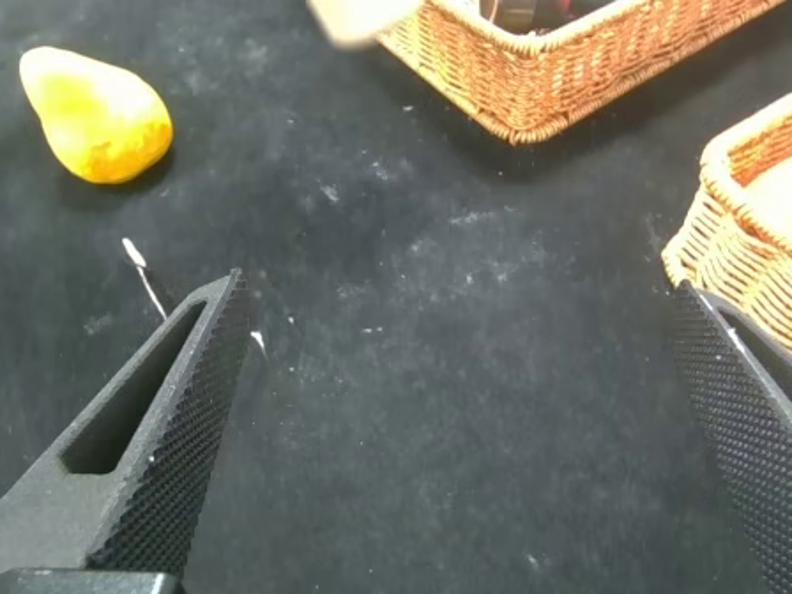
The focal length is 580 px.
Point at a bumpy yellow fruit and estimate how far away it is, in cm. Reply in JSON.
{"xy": [103, 112], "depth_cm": 33.8}
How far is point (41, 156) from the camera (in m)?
0.398
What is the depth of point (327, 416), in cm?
27.2
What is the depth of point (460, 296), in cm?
30.2
